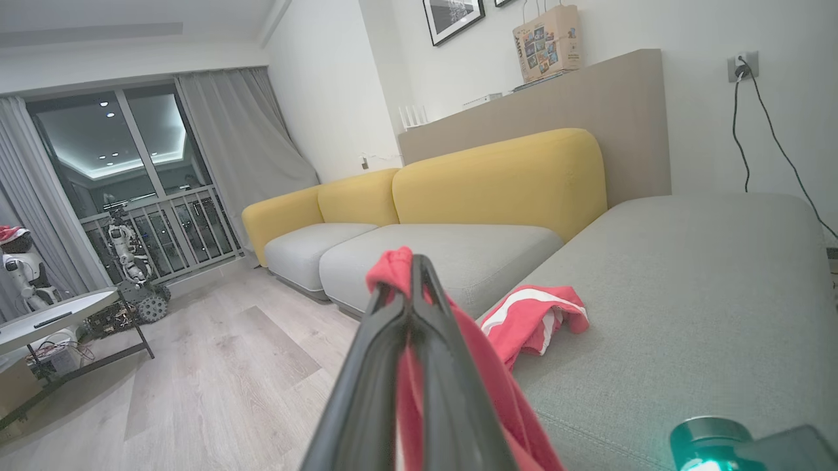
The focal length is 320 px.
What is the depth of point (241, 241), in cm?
345.9
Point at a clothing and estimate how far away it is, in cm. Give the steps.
Pixel: (522, 322)
Edge pixels: (516, 289), (548, 343)
Apparent size = √((548 − 516)² + (343 − 289)²) = 63 px
True size ≈ 10.2 cm
Distance = focal length × true size ÷ apparent size = 320 × 10.2 ÷ 63 = 51.8 cm
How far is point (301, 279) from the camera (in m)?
2.050
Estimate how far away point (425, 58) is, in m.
2.266
